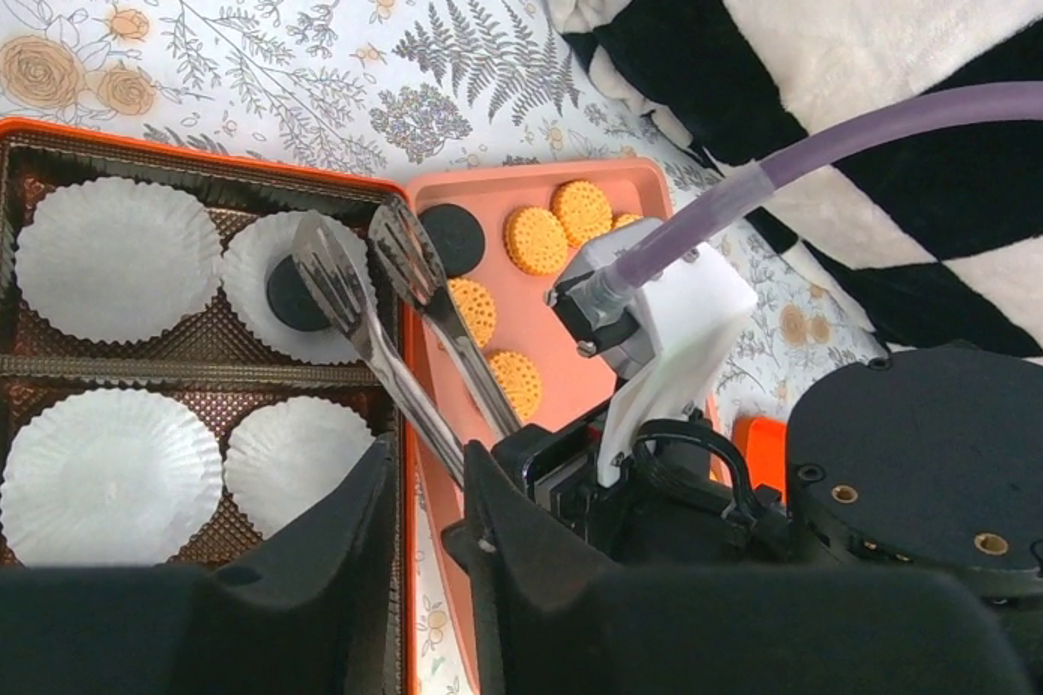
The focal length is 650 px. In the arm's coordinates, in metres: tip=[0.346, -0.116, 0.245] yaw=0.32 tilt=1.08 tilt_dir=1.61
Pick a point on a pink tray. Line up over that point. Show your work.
Pink tray: pixel (488, 191)
Spot straight below the gripper: (244, 454)
Gap right in the picture ≈ 0.150 m
Gap up in the picture ≈ 0.175 m
Picture right, in the arm's axes = (cos(yaw), sin(yaw)) = (cos(0.32), sin(0.32)) = (0.949, 0.315)
Picture up, in the arm's axes = (-sin(yaw), cos(yaw)) = (-0.315, 0.949)
Move = gap right · picture right + gap up · picture up = 0.150 · (0.949, 0.315) + 0.175 · (-0.315, 0.949) = (0.087, 0.213) m
New position = tip + move = (0.346, -0.116) + (0.087, 0.213) = (0.433, 0.097) m
Distance to move = √(0.087² + 0.213²) = 0.230 m
Lined up before moving (within 0.02 m)? 0.230 ≥ 0.02, so no
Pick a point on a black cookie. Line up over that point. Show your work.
Black cookie: pixel (453, 228)
Spot straight below the gripper: (244, 454)
Gap right in the picture ≈ 0.117 m
Gap up in the picture ≈ 0.140 m
Picture right, in the arm's axes = (cos(yaw), sin(yaw)) = (cos(0.32), sin(0.32)) = (0.949, 0.315)
Picture up, in the arm's axes = (-sin(yaw), cos(yaw)) = (-0.315, 0.949)
Move = gap right · picture right + gap up · picture up = 0.117 · (0.949, 0.315) + 0.140 · (-0.315, 0.949) = (0.067, 0.170) m
New position = tip + move = (0.346, -0.116) + (0.067, 0.170) = (0.413, 0.054) m
Distance to move = √(0.067² + 0.170²) = 0.183 m
Lined up before moving (within 0.02 m)? 0.183 ≥ 0.02, so no
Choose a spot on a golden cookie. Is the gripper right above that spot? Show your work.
Golden cookie: pixel (581, 206)
Spot straight below the gripper: (244, 454)
Gap right in the picture ≈ 0.221 m
Gap up in the picture ≈ 0.175 m
Picture right, in the arm's axes = (cos(yaw), sin(yaw)) = (cos(0.32), sin(0.32)) = (0.949, 0.315)
Picture up, in the arm's axes = (-sin(yaw), cos(yaw)) = (-0.315, 0.949)
Move = gap right · picture right + gap up · picture up = 0.221 · (0.949, 0.315) + 0.175 · (-0.315, 0.949) = (0.155, 0.236) m
New position = tip + move = (0.346, -0.116) + (0.155, 0.236) = (0.501, 0.120) m
Distance to move = √(0.155² + 0.236²) = 0.282 m
Lined up (within 0.02 m)? 0.282 ≥ 0.02, so no
